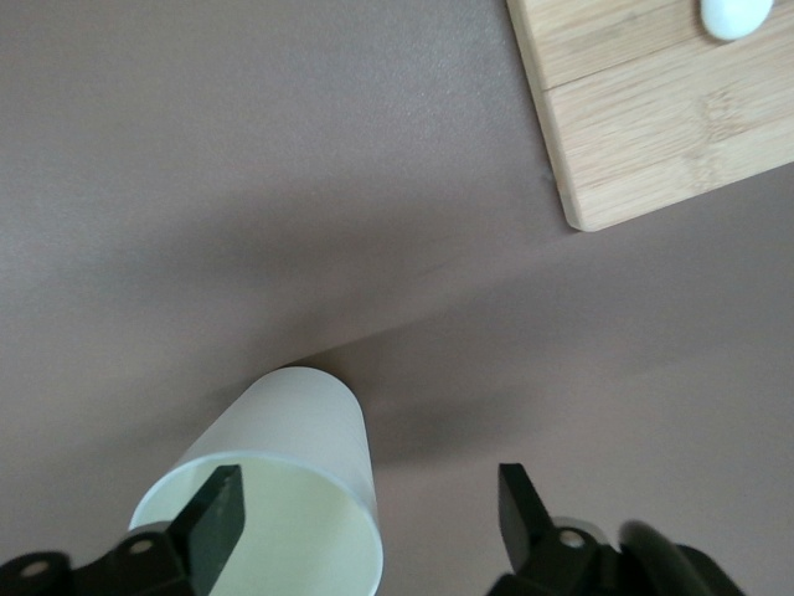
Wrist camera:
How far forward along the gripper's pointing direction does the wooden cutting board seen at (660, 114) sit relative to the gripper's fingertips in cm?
2.1
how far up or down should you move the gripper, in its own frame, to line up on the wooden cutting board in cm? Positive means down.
-12.5
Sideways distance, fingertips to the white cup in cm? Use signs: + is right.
-2.2
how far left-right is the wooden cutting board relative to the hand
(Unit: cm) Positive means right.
+10.5
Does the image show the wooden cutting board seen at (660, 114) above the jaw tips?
yes
